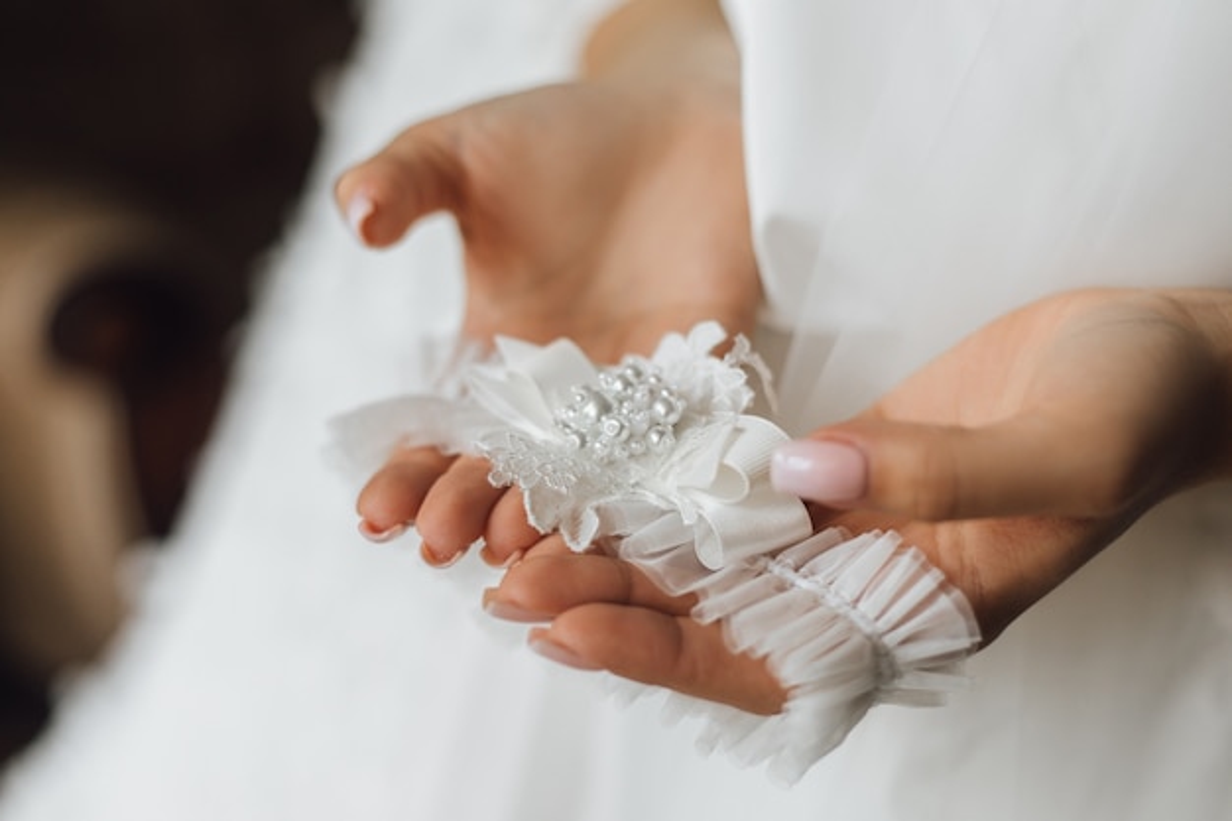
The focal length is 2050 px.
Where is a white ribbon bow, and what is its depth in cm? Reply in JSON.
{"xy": [660, 481], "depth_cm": 43.8}
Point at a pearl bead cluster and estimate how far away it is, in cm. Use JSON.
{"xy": [622, 412], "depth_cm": 44.5}
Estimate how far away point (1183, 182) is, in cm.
43.5
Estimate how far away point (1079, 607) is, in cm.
45.4
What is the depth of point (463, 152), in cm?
51.9
